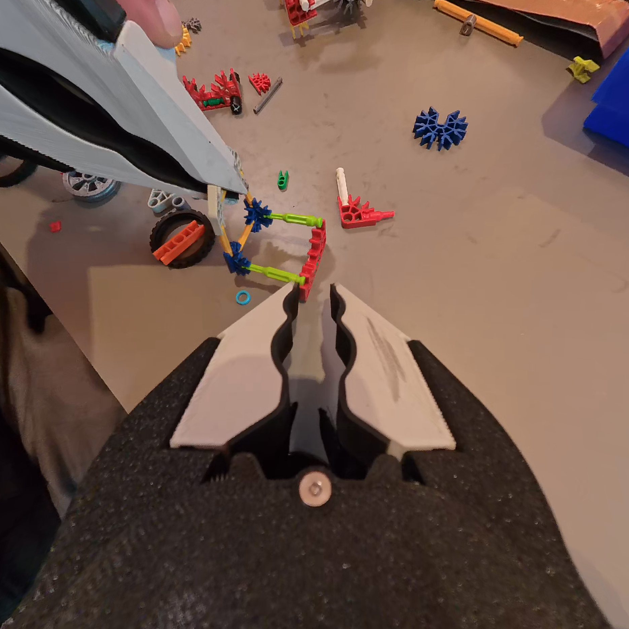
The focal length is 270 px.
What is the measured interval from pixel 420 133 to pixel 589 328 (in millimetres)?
171

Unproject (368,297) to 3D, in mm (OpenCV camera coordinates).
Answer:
(35, -11, 174)

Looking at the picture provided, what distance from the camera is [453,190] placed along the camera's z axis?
190mm

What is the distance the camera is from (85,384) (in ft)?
0.80

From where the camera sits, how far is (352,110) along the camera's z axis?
0.721ft

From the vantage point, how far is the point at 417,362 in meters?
0.09

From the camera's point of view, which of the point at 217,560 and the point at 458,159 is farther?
the point at 458,159

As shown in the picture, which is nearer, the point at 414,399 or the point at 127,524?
the point at 127,524

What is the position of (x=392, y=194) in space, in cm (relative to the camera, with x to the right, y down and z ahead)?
(5.6, -8.6, 19.4)

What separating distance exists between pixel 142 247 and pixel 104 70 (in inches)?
5.42

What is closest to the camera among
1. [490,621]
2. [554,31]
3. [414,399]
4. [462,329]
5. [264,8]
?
[490,621]

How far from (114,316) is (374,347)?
0.18 m

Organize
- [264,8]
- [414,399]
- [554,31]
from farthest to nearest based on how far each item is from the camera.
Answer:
1. [264,8]
2. [554,31]
3. [414,399]

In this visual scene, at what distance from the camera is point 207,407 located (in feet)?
0.23

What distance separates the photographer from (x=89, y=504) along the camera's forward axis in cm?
5.3

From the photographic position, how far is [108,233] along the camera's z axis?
0.21 metres

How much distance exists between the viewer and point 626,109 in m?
0.16

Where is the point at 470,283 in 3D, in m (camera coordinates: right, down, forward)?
(0.099, -0.020, 0.170)

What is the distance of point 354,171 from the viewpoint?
20.3 centimetres

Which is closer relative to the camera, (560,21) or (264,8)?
(560,21)

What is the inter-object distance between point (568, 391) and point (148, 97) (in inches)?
9.03

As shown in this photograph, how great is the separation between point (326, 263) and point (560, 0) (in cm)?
27.8
